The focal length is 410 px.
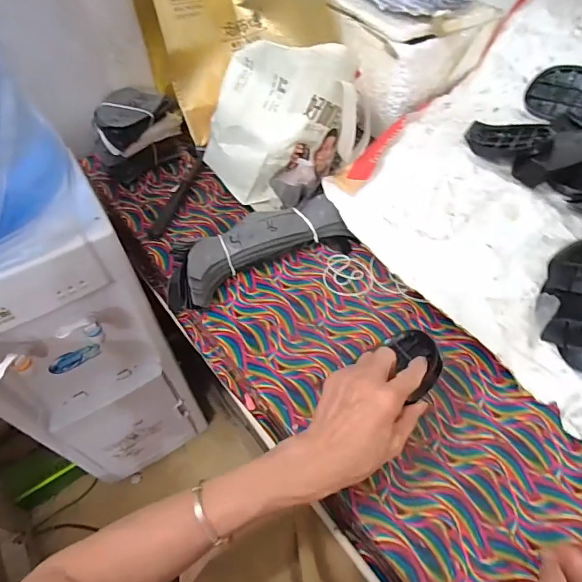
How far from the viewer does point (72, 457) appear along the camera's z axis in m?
0.903

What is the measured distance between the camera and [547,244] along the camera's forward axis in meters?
0.580

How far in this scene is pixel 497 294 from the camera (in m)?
0.557

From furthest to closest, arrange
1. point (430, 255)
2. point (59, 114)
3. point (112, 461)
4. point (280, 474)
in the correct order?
point (112, 461), point (59, 114), point (430, 255), point (280, 474)

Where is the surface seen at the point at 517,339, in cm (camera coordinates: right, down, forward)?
(28.9, 6.2, 51.4)

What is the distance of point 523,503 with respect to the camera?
0.418m

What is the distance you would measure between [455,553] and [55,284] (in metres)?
0.557

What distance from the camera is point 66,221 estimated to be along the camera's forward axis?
0.522 metres

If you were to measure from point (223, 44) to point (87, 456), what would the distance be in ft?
2.913

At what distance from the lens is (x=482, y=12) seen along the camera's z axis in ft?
2.344

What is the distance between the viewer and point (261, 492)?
32.8cm

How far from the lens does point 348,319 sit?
1.817ft

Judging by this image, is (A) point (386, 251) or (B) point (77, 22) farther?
(B) point (77, 22)

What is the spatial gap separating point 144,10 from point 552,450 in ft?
2.908

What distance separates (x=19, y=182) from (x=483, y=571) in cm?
61.4

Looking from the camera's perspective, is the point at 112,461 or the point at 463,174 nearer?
the point at 463,174

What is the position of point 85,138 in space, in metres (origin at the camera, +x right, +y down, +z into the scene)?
(-0.414, -0.307, 0.822)

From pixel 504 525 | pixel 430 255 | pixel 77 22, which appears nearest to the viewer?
pixel 504 525

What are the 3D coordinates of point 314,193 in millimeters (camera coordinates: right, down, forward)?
(38, -155, 640)

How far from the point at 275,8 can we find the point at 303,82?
0.290m

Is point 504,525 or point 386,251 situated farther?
point 386,251

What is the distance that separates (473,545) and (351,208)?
446mm

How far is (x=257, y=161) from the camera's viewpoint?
0.634m
